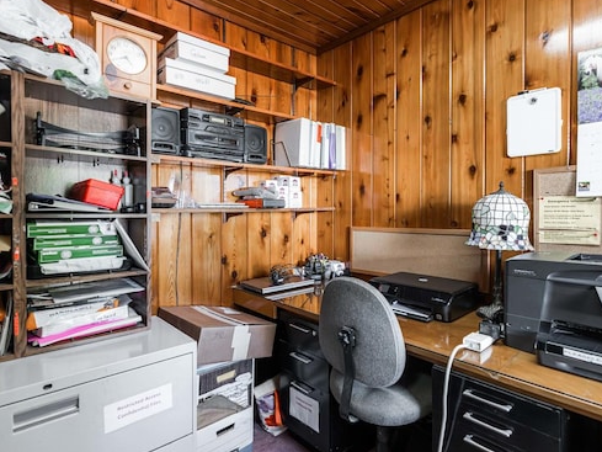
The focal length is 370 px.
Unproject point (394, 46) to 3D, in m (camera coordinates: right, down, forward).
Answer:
(0.58, -1.11, 2.24)

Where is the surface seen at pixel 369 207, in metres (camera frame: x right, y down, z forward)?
(0.46, -0.12, 2.42)

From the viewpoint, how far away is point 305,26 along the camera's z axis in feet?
8.02

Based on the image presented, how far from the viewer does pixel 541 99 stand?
5.28 ft

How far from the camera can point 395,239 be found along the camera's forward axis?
222cm

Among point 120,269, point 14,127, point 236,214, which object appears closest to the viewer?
point 14,127

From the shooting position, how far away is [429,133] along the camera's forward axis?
2077 millimetres

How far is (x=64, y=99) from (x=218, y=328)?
1.20m

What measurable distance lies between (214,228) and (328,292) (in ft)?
3.50

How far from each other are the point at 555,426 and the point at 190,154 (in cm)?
186

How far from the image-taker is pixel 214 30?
2.29 metres

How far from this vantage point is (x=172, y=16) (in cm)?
213

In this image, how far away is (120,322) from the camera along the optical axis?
5.30 feet

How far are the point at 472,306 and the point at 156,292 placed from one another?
163 centimetres

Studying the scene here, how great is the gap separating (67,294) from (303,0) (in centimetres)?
192

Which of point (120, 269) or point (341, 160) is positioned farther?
point (341, 160)

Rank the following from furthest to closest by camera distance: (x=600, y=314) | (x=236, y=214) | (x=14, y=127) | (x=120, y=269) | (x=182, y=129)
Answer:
(x=236, y=214) → (x=182, y=129) → (x=120, y=269) → (x=14, y=127) → (x=600, y=314)

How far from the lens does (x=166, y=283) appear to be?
212cm

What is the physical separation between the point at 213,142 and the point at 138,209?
576 millimetres

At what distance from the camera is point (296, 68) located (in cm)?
251

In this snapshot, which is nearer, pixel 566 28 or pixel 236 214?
pixel 566 28

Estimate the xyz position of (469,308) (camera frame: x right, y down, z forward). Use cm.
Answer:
(80, 39, 169)

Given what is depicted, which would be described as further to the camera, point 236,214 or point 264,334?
point 236,214
